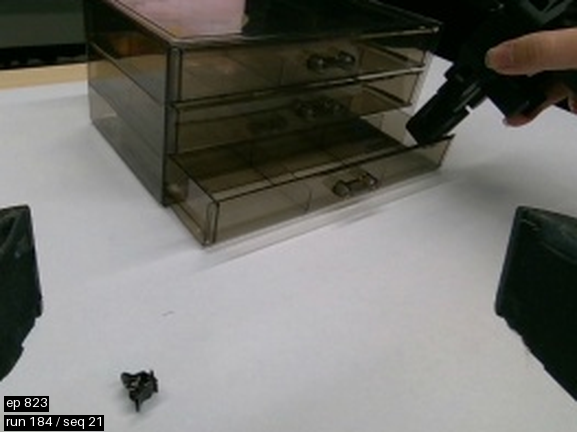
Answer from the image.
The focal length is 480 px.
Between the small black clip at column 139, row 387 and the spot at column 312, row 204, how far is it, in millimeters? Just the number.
174

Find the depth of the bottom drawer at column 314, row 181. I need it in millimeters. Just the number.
306

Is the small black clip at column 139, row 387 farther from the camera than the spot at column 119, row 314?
no

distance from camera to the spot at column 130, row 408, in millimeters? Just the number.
187

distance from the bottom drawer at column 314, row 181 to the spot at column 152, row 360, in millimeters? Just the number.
153

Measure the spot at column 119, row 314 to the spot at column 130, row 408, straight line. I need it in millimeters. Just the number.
51

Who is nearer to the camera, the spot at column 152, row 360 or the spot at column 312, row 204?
spot at column 152, row 360

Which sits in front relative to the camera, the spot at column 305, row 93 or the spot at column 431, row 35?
spot at column 305, row 93

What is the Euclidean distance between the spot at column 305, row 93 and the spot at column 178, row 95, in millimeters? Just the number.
97

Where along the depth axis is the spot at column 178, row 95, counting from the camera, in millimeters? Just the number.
261

